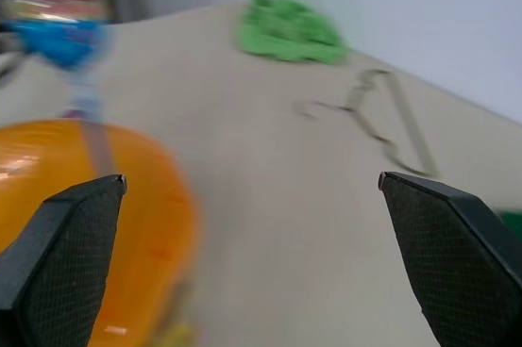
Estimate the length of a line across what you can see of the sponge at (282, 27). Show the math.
Physical size ≈ 20.3 cm
Endpoints: (240, 18), (343, 40)
Size in pixels = √((343 - 240)² + (40 - 18)²) = 105 px
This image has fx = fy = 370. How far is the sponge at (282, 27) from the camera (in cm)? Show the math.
Depth = focal length × physical size / size in pixels = 370 × 20.3 / 105 = 71.5 cm
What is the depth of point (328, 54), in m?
0.65
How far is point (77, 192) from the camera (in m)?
0.08
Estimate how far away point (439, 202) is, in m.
0.07
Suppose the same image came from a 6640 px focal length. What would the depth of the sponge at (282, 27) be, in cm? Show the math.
Depth = focal length × physical size / size in pixels = 6640 × 20.3 / 105 = 1283.7 cm
